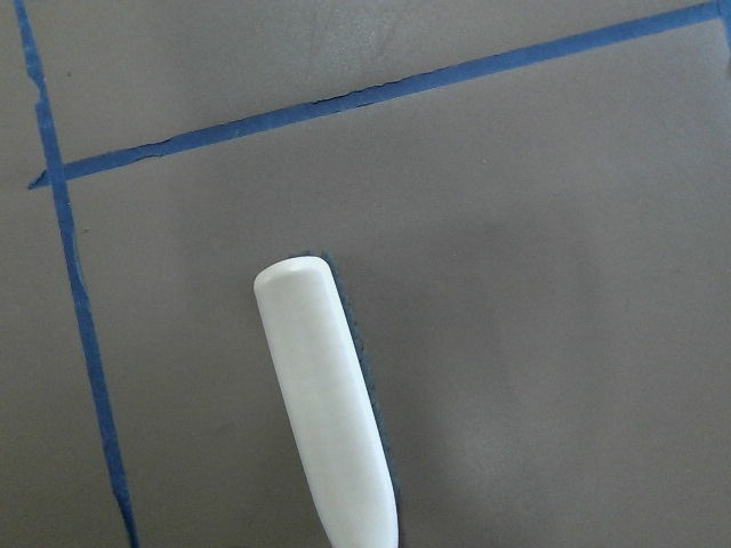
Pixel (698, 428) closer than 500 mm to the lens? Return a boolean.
true
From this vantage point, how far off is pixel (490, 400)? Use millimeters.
roughly 303 mm
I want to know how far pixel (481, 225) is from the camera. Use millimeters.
roughly 304 mm
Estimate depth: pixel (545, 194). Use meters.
roughly 0.302 m
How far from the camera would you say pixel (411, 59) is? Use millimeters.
roughly 308 mm
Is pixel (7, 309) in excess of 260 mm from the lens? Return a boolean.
true
